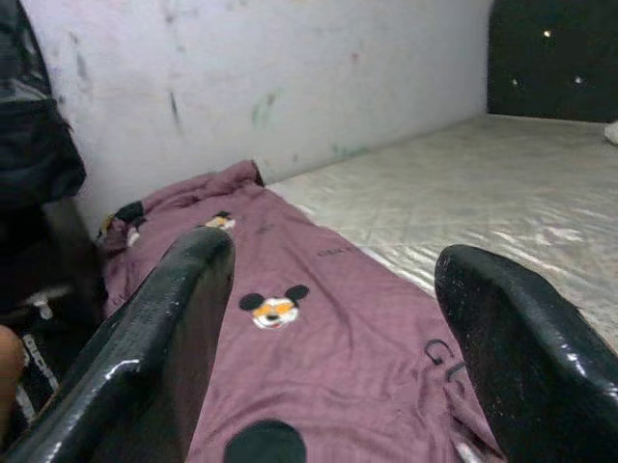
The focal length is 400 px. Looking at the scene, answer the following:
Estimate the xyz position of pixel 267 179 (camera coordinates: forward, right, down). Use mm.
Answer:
(1511, -166, -191)

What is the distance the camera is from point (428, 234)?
0.94 metres

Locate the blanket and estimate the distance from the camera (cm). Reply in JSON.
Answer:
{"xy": [320, 339], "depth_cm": 64.8}

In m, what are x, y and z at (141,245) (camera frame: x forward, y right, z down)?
(1.112, -0.479, 0.044)

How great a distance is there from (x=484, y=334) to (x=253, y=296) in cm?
73.8

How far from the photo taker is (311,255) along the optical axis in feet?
2.93

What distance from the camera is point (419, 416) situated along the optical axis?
48.3 cm

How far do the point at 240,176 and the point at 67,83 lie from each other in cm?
56.3

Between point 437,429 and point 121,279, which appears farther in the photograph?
point 121,279

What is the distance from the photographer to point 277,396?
1.817 ft

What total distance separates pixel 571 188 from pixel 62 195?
4.144 feet

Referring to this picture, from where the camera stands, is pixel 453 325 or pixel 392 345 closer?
pixel 453 325

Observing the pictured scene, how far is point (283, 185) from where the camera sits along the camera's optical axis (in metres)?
1.46

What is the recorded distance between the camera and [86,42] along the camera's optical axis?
3.718 ft

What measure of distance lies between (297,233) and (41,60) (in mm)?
853

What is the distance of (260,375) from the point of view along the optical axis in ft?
1.96

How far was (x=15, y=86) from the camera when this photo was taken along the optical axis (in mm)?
1061

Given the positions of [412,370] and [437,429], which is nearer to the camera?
[437,429]
